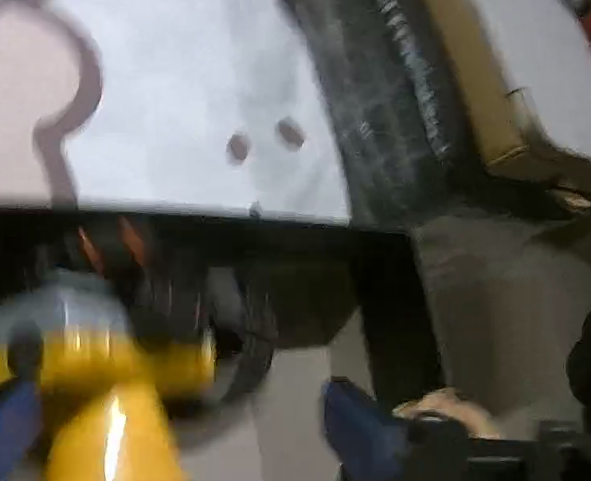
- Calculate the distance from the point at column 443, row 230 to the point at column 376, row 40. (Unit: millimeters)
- 126 mm
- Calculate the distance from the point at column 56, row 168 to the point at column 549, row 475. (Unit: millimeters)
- 216 mm
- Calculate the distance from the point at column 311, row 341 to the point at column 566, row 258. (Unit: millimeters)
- 803 mm
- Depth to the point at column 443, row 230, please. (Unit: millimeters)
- 377 mm
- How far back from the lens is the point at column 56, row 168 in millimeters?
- 234 mm
